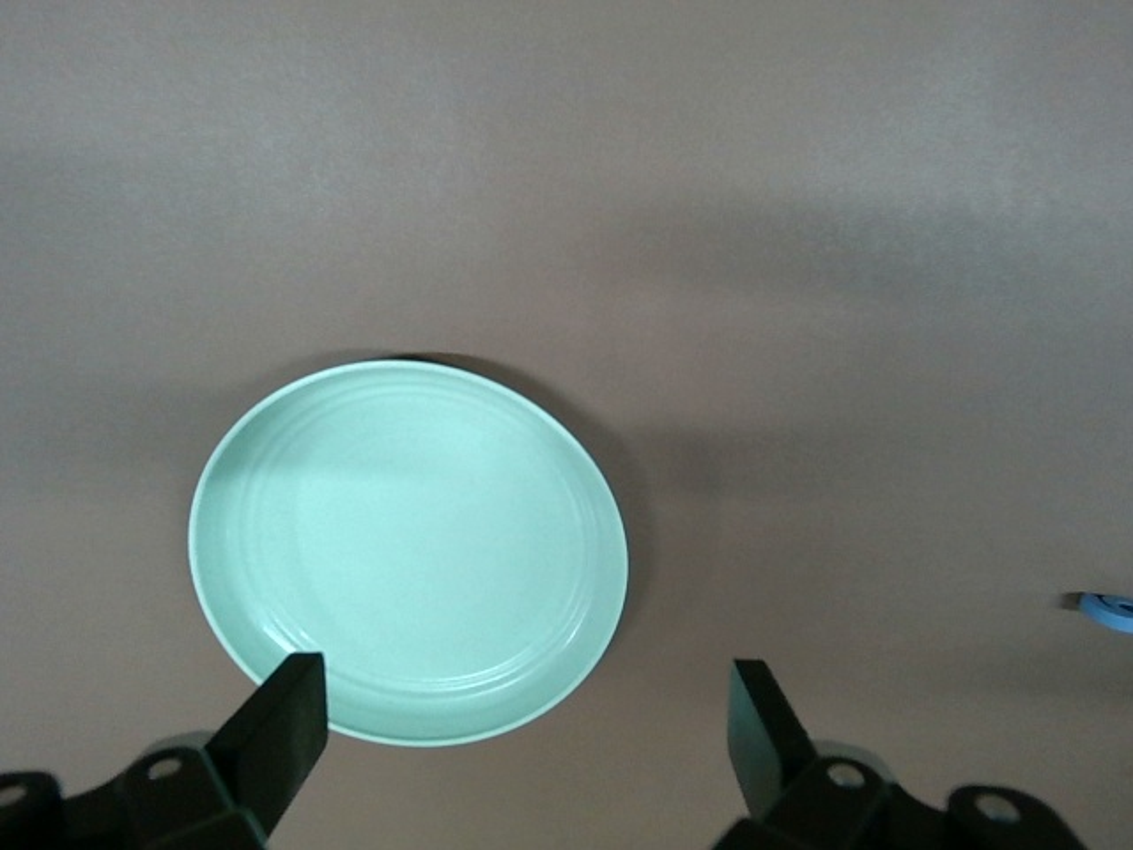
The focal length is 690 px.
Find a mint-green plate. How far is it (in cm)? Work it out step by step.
Pixel: (399, 521)
Endpoints: (224, 438), (594, 665)
Size in pixels = sqrt((594 - 224)^2 + (665 - 438)^2) = 434 px
Real size: about 19.8 cm
Depth = focal length * real size / size in pixels = 690 * 19.8 / 434 = 31.5 cm
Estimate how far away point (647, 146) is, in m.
0.28
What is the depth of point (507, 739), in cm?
38.3
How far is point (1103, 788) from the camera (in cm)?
41.0
